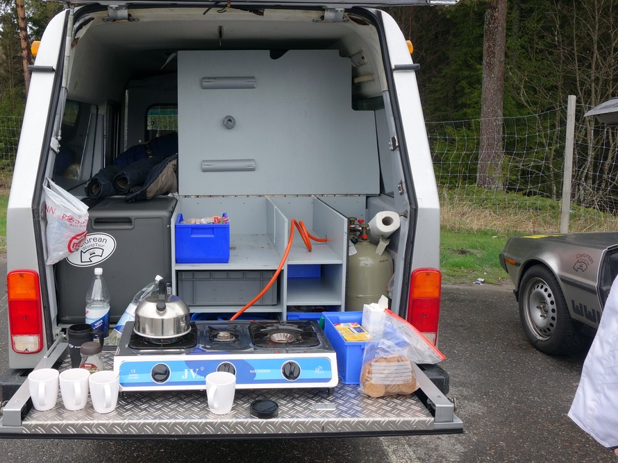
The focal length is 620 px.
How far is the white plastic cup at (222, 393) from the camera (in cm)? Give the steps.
Opposite edges: (220, 371), (220, 415)
True span ≈ 12.4 cm
Span in pixels = 415 - 371 = 44 px
Depth = focal length × true span / span in pixels = 620 × 12.4 / 44 = 174.7 cm
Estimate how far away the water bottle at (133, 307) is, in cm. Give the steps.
Opposite edges: (159, 275), (108, 343)
True span ≈ 31.6 cm
Span in pixels = √((159 - 108)² + (343 - 275)²) = 85 px
Depth = focal length × true span / span in pixels = 620 × 31.6 / 85 = 230.5 cm
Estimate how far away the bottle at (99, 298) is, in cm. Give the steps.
Opposite edges: (100, 267), (97, 332)
True span ≈ 24.2 cm
Span in pixels = √((100 - 97)² + (332 - 267)²) = 65 px
Depth = focal length × true span / span in pixels = 620 × 24.2 / 65 = 230.8 cm
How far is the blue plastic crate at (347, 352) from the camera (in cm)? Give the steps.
Opposite edges: (338, 311), (357, 384)
True span ≈ 26.6 cm
Span in pixels = √((357 - 338)² + (384 - 311)²) = 75 px
Depth = focal length × true span / span in pixels = 620 × 26.6 / 75 = 219.9 cm
